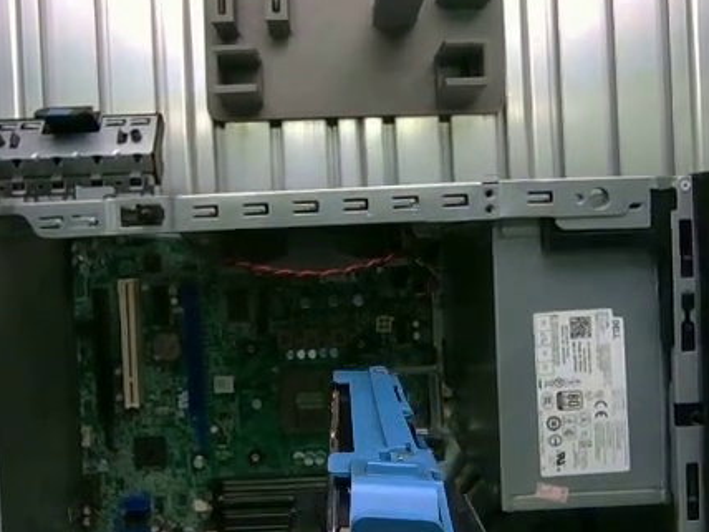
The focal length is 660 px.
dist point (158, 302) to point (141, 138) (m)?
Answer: 0.144 metres
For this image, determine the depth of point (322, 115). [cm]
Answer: 45.5 centimetres
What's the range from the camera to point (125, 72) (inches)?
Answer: 18.0 inches
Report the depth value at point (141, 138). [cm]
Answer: 32.7 centimetres
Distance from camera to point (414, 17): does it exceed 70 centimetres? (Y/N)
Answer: N
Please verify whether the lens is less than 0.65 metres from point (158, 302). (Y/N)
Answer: Y
